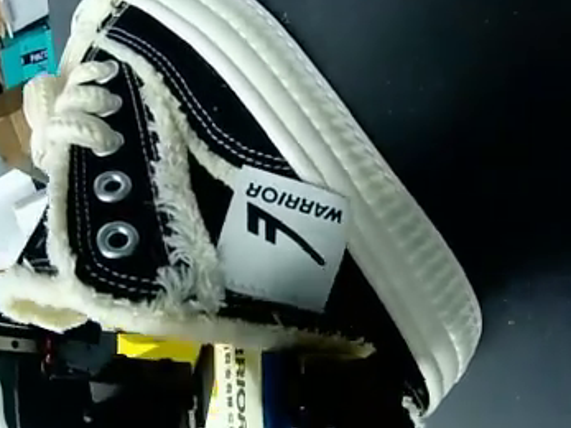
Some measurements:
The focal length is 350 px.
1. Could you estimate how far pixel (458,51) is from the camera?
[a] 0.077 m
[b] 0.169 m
a
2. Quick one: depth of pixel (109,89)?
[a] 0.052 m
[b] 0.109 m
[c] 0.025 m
b
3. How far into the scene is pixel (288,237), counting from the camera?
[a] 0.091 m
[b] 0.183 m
a
